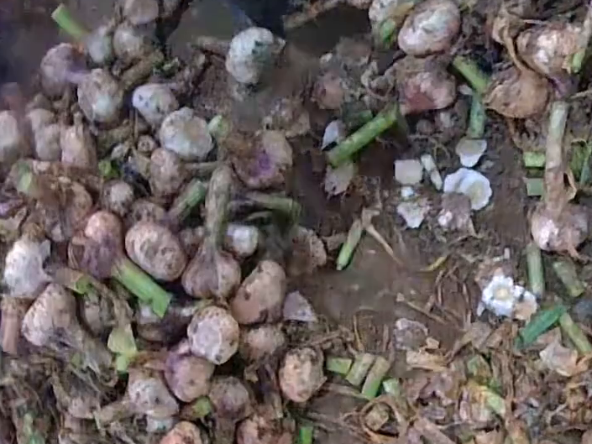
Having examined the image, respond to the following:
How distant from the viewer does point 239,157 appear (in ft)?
1.501

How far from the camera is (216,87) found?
0.538m

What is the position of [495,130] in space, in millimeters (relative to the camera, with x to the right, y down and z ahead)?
(178, -87, 448)

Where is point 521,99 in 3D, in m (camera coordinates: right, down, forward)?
(0.170, -0.101, 0.374)

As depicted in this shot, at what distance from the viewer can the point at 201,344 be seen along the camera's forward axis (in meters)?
0.424

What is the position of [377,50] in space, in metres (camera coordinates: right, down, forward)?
(0.067, -0.163, 0.473)

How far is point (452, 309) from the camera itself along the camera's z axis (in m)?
0.455

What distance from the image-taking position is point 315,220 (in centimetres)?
48.3

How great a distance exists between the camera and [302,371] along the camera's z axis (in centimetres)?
44.0

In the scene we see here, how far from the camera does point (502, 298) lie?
429mm

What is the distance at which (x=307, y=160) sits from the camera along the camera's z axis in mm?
496

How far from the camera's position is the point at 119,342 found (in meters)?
0.415
